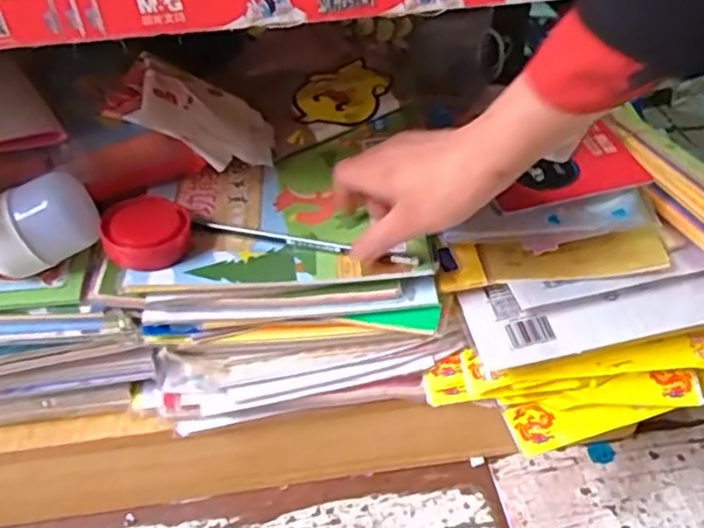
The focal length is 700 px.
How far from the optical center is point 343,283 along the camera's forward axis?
0.494m

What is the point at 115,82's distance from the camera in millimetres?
548

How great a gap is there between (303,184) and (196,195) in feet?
0.277

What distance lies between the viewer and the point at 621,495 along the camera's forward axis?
63.5 cm

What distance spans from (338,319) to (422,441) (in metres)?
0.195

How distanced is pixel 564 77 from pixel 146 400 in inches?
16.04

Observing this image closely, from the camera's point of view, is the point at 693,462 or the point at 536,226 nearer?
the point at 536,226

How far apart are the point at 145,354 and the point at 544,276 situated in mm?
309

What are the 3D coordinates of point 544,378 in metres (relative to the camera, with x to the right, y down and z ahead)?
(0.144, 0.085, 0.513)

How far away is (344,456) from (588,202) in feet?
1.030

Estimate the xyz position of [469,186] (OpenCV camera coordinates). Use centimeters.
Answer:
(6.7, -4.4, 39.2)

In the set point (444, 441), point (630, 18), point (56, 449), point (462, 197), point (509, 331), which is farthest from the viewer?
point (444, 441)

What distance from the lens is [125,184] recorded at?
54.9 centimetres

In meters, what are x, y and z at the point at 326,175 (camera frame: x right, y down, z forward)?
(-0.020, -0.072, 0.570)

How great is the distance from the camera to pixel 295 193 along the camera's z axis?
55.6 centimetres

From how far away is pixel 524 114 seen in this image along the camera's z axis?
364 mm

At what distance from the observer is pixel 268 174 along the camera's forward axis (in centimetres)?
57.1

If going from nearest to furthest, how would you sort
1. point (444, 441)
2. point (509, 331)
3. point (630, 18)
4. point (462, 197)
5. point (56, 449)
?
point (630, 18), point (462, 197), point (509, 331), point (56, 449), point (444, 441)

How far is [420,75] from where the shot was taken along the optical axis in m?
0.719

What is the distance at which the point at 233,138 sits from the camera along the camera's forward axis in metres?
0.548

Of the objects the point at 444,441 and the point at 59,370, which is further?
the point at 444,441

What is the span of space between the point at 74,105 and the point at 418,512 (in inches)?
17.57
